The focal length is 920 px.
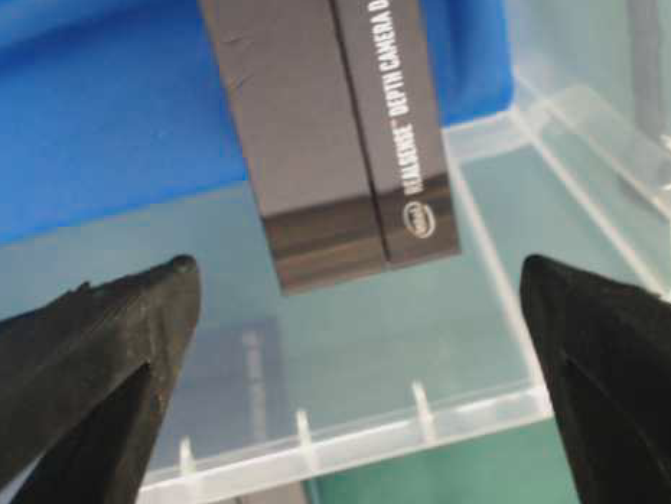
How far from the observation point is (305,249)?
0.825ft

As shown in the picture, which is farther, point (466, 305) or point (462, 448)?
point (462, 448)

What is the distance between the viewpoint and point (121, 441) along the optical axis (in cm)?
13.6

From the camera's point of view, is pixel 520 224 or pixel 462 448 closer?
pixel 520 224

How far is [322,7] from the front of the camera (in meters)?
0.220

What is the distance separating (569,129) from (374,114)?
3.33 inches

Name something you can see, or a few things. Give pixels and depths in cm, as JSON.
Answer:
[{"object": "black box", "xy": [331, 77], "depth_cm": 22.9}]

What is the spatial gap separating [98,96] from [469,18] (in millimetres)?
129

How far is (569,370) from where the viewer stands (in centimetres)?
14.3

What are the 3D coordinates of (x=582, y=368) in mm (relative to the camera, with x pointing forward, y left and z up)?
(135, -36, -17)

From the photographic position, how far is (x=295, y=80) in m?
0.228

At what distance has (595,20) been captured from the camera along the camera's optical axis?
26.3 cm

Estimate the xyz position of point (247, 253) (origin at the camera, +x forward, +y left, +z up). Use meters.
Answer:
(0.306, 0.029, 0.000)

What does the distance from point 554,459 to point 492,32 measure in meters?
0.238

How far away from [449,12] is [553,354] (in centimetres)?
18.7

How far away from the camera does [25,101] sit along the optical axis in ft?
1.025

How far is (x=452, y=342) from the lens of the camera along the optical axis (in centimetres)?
24.5

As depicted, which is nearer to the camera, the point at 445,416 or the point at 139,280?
the point at 139,280
